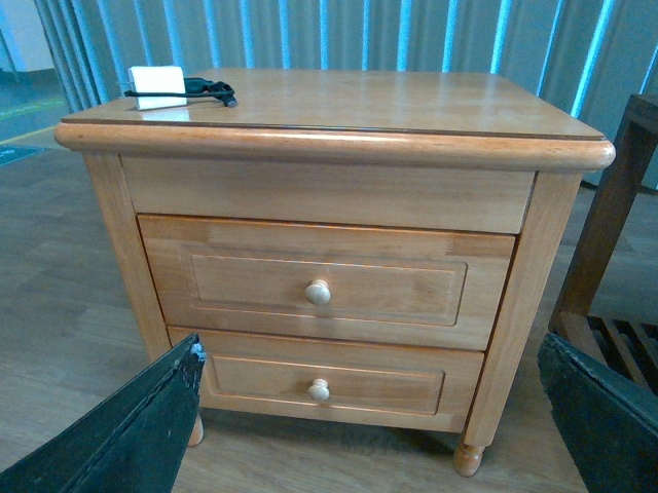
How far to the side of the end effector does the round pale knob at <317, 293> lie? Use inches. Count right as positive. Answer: -0.8
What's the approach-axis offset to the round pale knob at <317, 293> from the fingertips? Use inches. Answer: 10.2
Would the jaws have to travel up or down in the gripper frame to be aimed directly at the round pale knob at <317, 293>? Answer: down
